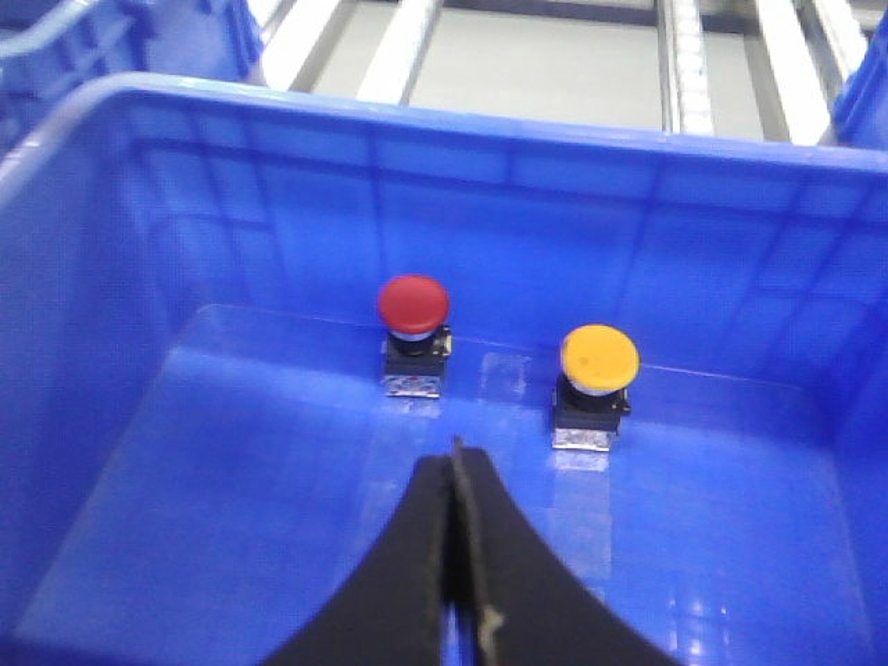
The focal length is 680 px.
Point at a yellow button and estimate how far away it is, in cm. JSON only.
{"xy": [600, 357], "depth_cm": 34.2}
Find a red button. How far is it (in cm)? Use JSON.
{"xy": [414, 304], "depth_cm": 36.3}
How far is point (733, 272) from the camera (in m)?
0.36
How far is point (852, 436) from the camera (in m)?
0.37
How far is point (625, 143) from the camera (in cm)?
31.8
